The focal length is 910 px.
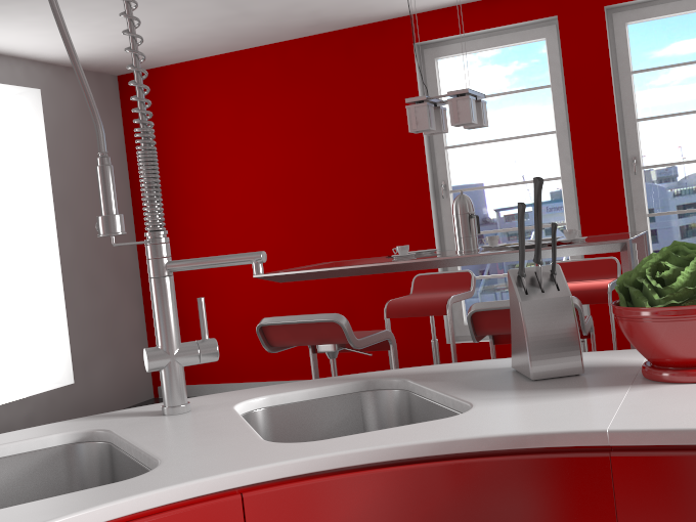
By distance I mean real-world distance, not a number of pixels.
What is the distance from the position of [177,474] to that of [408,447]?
0.95 feet

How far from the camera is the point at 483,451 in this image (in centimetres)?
117

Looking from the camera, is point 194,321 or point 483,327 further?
point 194,321

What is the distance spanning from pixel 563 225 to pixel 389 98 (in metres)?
1.50

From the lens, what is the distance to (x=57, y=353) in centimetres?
655

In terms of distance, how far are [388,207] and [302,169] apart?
73cm

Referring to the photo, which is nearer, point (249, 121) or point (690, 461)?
point (690, 461)

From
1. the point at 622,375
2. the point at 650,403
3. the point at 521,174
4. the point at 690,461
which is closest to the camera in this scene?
the point at 690,461

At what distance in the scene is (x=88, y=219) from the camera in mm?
6797

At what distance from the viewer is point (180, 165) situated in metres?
7.08

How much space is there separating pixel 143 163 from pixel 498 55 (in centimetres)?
498

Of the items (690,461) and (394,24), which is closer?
(690,461)

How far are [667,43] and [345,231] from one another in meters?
2.52

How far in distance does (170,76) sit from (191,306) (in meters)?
1.80

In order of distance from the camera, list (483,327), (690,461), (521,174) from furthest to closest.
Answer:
1. (521,174)
2. (483,327)
3. (690,461)

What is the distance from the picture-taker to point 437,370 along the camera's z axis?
1695mm

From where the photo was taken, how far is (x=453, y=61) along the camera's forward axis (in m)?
6.28

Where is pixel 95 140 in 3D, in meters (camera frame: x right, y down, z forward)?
(-1.93, -0.92, 6.95)

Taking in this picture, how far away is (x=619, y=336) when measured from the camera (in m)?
5.86

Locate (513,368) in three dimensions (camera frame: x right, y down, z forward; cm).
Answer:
(29, 19, 161)

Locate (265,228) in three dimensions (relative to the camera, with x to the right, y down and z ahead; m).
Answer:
(-0.62, -0.24, 6.83)

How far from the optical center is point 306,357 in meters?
6.77

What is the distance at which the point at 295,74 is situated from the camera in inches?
261
